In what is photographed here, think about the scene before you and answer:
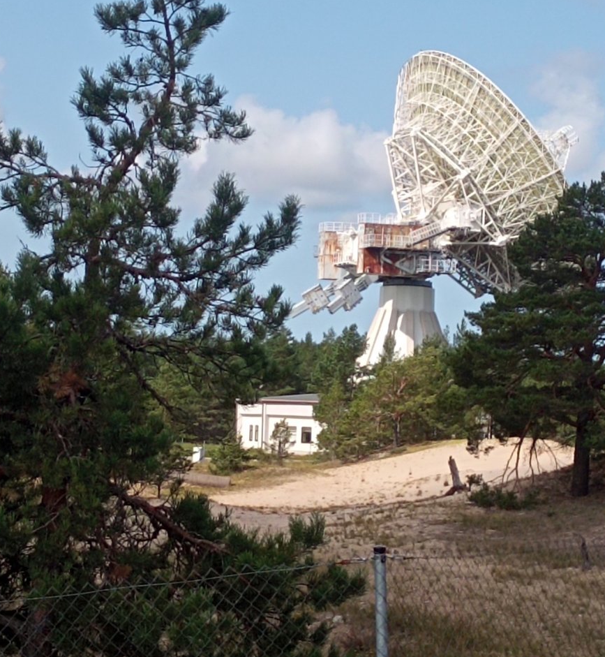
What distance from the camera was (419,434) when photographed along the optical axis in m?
44.6

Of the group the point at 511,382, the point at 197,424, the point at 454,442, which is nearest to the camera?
the point at 197,424

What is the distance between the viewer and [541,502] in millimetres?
23943

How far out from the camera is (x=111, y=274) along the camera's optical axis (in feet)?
22.3

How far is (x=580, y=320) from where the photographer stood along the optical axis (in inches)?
841

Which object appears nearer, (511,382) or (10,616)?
(10,616)

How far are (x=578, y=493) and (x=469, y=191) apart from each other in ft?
62.1

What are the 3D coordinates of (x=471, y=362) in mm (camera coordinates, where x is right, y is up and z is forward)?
(3879, -769, 22870)

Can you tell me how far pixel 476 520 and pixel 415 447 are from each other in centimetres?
2074

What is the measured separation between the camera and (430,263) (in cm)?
4607

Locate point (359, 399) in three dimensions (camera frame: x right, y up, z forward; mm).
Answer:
(2595, -3196, 45165)

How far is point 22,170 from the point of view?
7.39 m

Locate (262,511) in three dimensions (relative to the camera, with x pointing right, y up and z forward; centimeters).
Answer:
(-102, -470, 2558)

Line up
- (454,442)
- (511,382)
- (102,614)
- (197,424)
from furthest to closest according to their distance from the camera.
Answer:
(454,442) > (511,382) > (197,424) > (102,614)

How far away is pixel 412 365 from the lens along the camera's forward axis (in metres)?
43.5

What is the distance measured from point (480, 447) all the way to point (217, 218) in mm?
30421

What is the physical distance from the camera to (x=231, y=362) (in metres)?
7.73

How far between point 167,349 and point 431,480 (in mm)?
25904

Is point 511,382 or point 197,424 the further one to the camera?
point 511,382

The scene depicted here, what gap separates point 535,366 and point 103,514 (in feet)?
54.3

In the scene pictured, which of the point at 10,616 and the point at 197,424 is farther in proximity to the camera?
the point at 197,424

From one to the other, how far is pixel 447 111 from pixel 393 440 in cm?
1452

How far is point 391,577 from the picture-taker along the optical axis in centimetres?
1172
